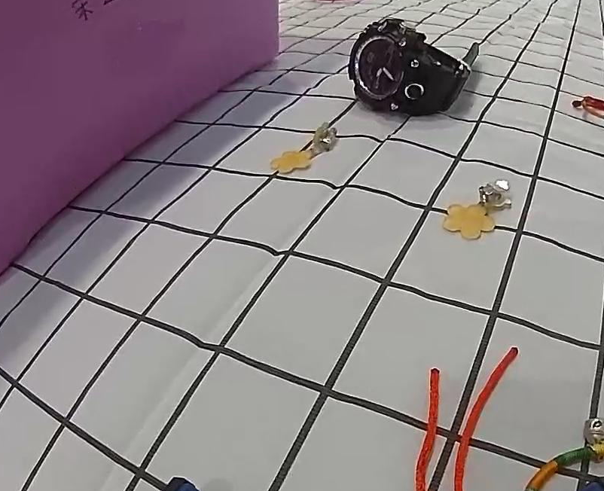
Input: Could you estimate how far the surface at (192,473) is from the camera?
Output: 11.5 centimeters.
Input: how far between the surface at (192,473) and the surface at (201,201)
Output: 13.1 centimeters.
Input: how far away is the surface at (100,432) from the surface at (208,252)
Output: 8.2 centimeters.
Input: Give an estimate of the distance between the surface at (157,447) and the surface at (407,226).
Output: 12.2 centimeters.
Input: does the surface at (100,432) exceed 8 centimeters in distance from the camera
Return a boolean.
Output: True
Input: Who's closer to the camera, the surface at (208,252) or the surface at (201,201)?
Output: The surface at (208,252).
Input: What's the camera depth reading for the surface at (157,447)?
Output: 12.3 centimeters.
